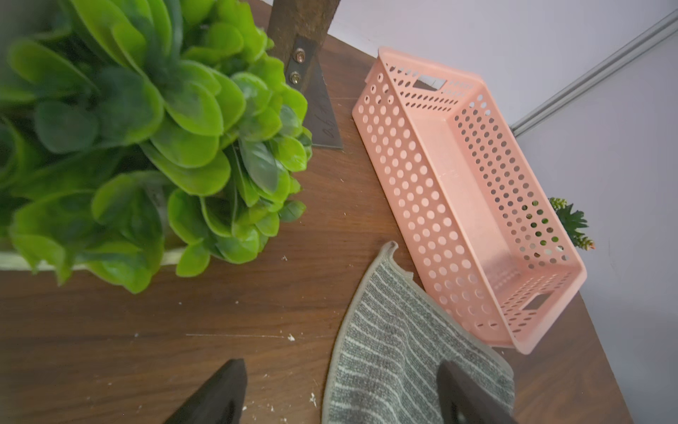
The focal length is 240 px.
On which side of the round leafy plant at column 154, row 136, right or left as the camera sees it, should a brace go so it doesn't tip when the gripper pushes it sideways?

left

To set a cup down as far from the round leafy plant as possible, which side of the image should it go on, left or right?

right

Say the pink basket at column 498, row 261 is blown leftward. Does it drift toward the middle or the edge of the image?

the middle

